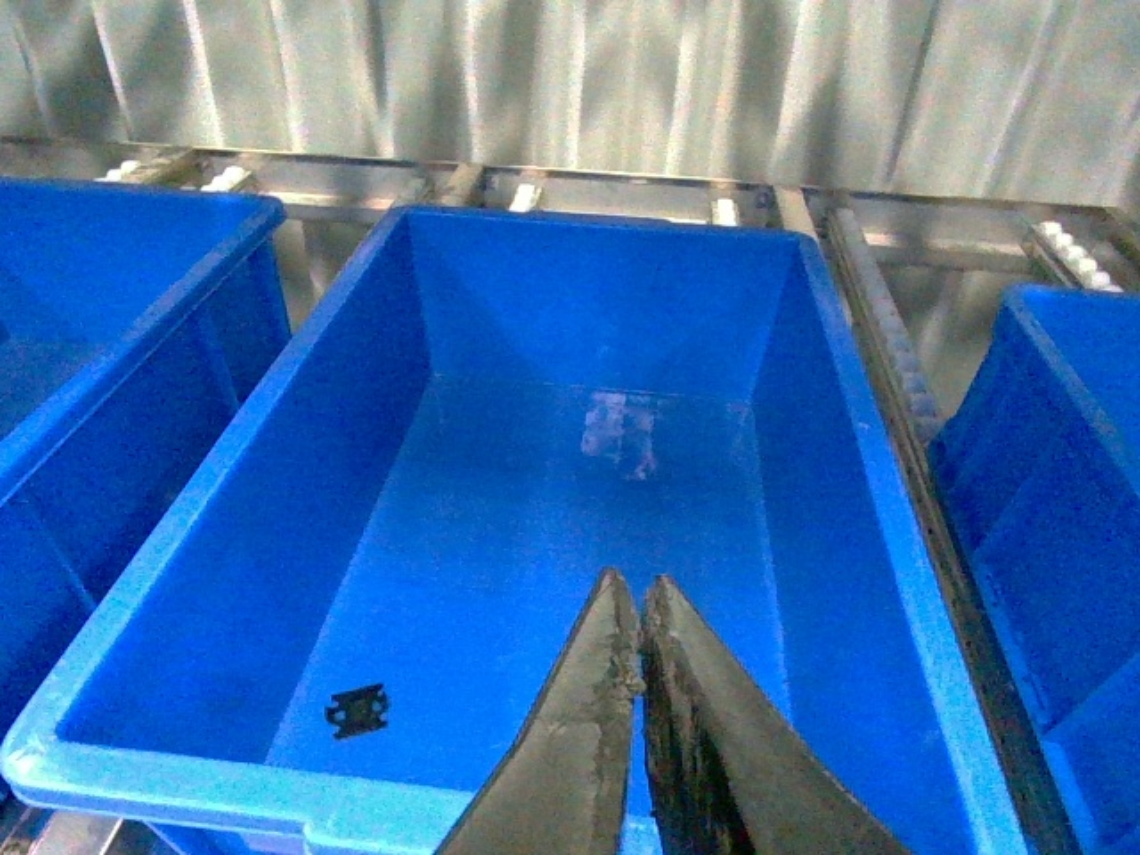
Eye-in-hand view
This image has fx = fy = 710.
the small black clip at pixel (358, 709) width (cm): 3.8
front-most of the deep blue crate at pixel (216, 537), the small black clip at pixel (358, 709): deep blue crate
